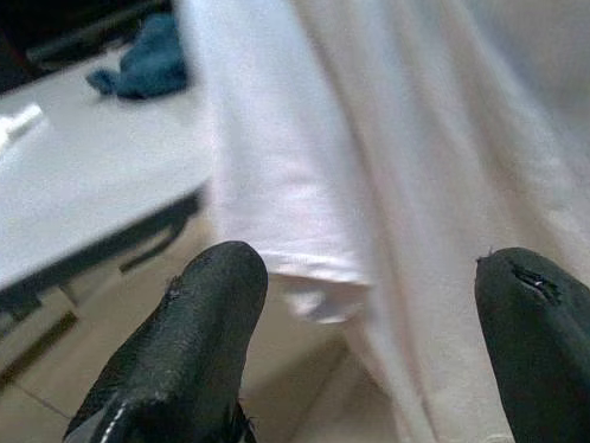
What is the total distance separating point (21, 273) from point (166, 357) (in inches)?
10.26

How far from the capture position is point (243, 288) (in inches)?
3.48

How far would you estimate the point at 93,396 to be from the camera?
61mm

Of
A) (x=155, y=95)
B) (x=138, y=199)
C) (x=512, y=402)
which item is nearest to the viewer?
(x=512, y=402)

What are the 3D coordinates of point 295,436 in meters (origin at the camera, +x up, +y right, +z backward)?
(-0.452, 0.001, -0.984)

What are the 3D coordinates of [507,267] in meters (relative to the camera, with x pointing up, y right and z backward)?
(-0.009, 0.040, -0.086)

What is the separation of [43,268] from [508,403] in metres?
0.27

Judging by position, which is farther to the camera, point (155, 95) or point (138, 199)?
point (155, 95)

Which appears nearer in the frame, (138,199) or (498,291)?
(498,291)

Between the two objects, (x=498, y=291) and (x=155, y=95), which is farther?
(x=155, y=95)

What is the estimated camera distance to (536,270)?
0.08m

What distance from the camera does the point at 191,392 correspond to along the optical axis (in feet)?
0.20

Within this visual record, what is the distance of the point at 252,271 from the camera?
9.7cm

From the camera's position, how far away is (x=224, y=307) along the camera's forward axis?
0.08 meters

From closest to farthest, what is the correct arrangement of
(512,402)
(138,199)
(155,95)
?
1. (512,402)
2. (138,199)
3. (155,95)

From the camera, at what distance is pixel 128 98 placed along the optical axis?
577 millimetres

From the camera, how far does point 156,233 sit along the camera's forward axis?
1.004 ft

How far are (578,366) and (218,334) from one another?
0.05m

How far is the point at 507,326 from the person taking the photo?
82 millimetres

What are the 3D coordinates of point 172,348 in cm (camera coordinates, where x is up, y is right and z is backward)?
(-1.7, -1.6, -6.5)

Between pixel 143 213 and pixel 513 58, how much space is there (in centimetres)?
23.6
